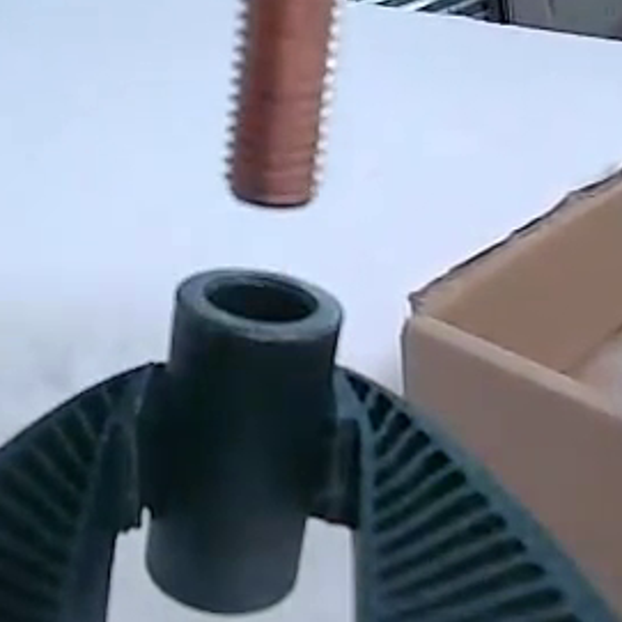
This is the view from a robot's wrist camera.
Teleop here, how wide is the matte black cylindrical sleeve so I can set the jaws? -> about 2.2 centimetres
How far does the camera sit from the matte black cylindrical sleeve? -> about 10.9 centimetres
Give the true size of the matte black cylindrical sleeve along its longest axis. -> about 3.9 centimetres
